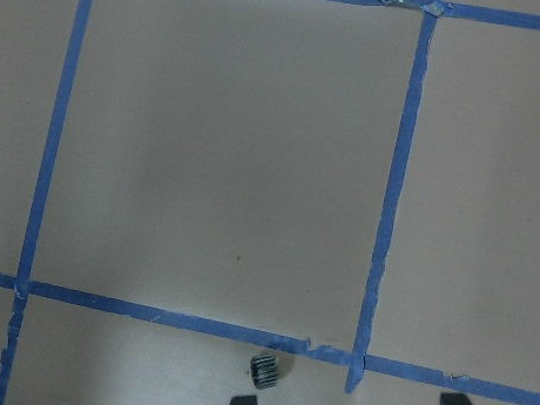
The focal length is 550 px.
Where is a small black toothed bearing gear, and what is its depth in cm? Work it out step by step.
Position in the image: (264, 371)
Endpoints: (262, 353), (266, 388)
Size in pixels = sqrt((266 - 262)**2 + (388 - 353)**2) = 35 px
Actual size ~ 2.3 cm
Depth = focal length * actual size / size in pixels = 550 * 2.3 / 35 = 36.1 cm
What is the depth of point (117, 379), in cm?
37.7
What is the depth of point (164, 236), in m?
0.379
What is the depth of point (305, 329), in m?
0.364
